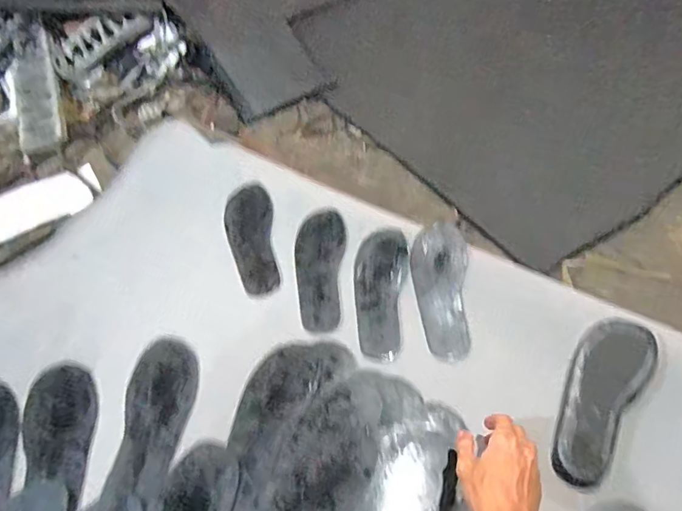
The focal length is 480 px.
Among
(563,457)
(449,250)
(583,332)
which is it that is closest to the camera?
(563,457)

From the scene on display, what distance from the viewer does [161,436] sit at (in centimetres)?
66.6

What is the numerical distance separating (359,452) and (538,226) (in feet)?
1.680

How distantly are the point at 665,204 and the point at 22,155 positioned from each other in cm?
132.0

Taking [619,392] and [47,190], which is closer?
[619,392]

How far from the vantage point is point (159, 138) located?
38.35 inches

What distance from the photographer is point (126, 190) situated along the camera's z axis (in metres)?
0.916

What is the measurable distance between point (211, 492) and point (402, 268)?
427 mm

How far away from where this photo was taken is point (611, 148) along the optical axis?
2.859 ft

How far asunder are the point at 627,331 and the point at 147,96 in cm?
110.9

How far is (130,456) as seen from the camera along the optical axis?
0.649 meters

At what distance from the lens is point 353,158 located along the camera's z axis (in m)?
0.991

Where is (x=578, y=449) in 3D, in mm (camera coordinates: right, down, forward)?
(302, 247, 610)

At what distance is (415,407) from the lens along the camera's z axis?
66.3 cm

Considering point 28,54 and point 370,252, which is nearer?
point 370,252

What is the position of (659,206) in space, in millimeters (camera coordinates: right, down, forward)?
(574, -88, 862)

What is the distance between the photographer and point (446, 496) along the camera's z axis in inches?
23.04

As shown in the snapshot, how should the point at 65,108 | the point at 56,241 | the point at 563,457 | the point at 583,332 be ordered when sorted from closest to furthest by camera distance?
the point at 563,457 → the point at 583,332 → the point at 56,241 → the point at 65,108

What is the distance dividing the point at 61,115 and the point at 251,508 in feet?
3.261

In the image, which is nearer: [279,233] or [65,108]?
[279,233]

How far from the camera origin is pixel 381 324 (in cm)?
75.4

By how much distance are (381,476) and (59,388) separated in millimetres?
474

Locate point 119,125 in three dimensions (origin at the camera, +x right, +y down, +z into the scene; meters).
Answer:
(-0.489, -0.288, 1.074)
